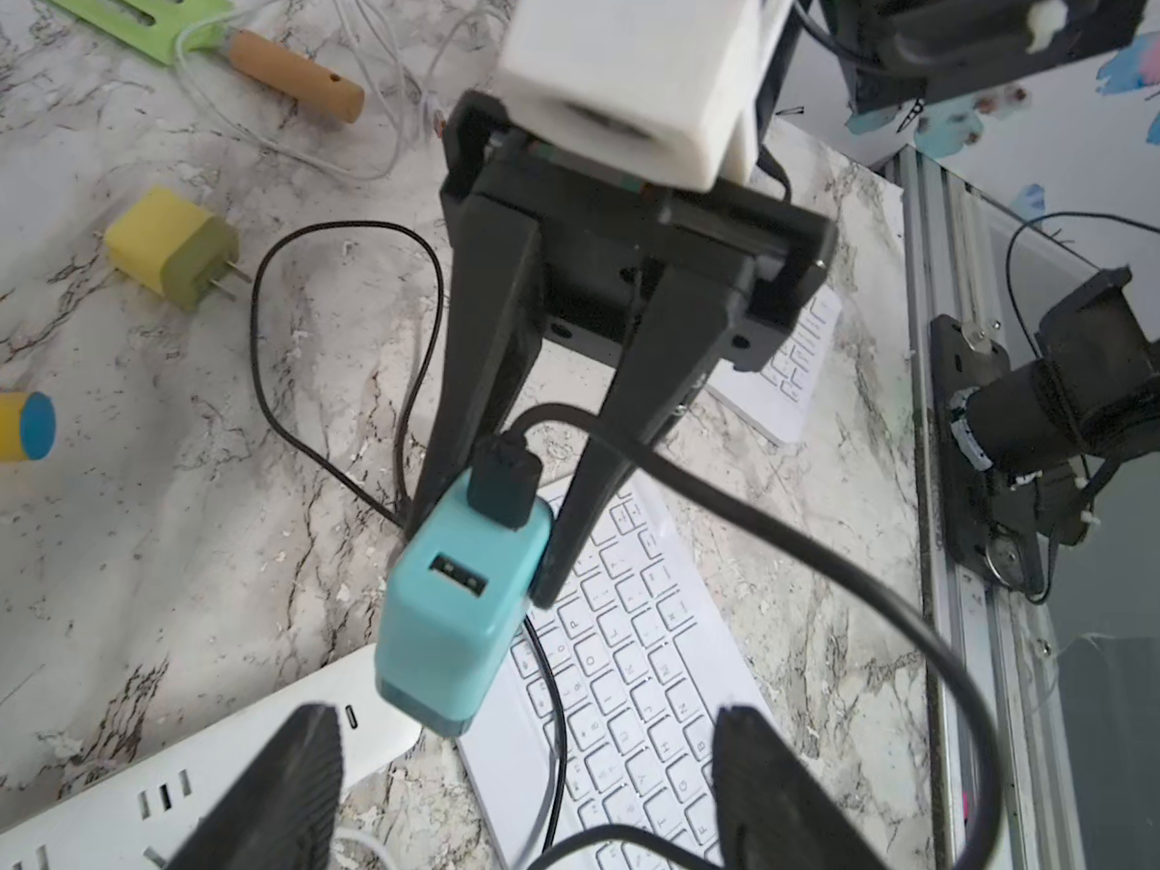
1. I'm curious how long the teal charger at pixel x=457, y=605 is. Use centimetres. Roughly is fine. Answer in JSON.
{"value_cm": 5}
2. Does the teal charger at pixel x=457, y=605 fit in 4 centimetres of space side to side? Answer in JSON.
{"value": true}
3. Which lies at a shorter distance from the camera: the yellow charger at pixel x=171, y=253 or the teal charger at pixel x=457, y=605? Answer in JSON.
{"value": "teal charger"}
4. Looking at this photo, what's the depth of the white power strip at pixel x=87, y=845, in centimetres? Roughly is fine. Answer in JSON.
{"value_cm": 21}
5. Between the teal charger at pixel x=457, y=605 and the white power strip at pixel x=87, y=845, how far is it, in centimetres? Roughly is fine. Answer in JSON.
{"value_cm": 18}
